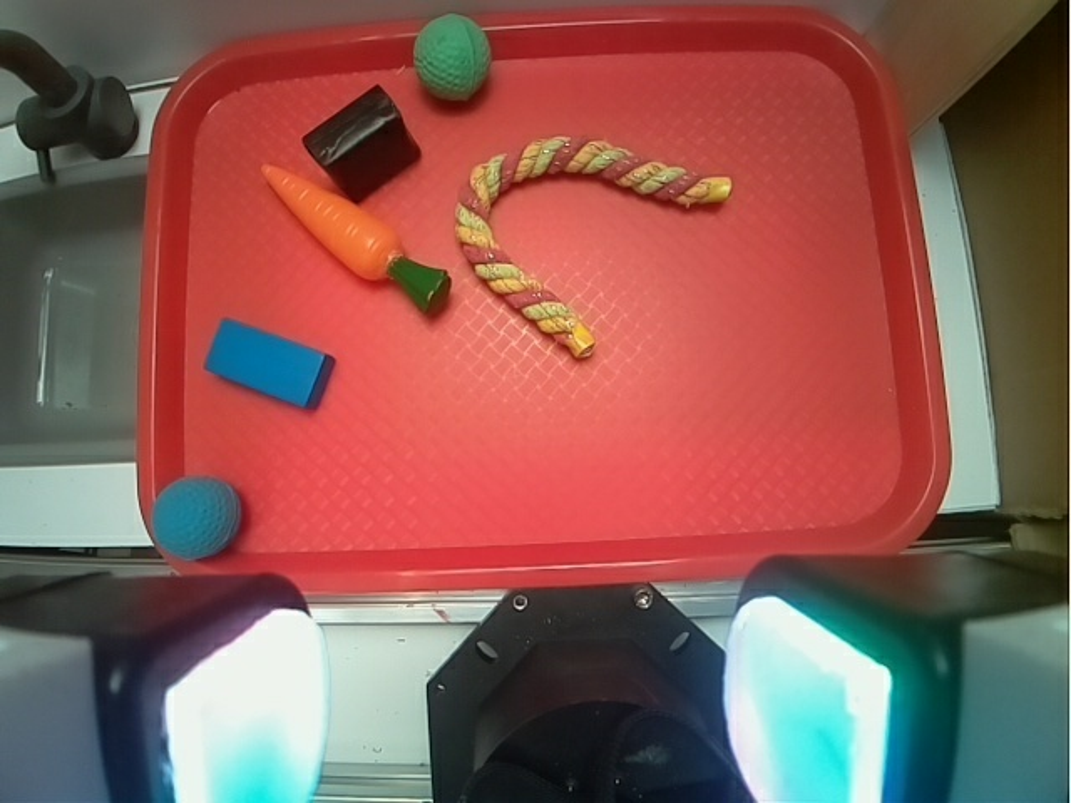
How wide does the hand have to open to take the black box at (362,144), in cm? about 5 centimetres
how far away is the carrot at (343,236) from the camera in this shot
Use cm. about 28 centimetres
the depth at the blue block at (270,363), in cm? about 28 centimetres
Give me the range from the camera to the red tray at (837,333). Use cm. about 28 centimetres
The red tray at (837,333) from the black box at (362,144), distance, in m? about 0.26 metres
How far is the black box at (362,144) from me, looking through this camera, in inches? about 11 inches
